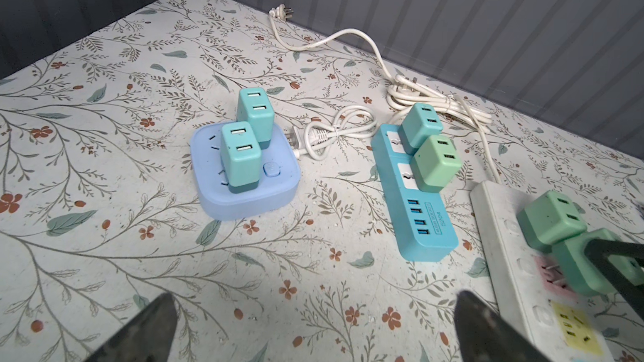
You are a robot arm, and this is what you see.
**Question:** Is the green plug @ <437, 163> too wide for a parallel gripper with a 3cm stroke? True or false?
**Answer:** true

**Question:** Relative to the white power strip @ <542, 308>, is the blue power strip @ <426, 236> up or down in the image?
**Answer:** up

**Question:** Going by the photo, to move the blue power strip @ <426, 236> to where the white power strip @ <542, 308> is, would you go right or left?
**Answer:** right

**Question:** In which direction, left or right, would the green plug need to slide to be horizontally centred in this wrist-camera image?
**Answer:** left

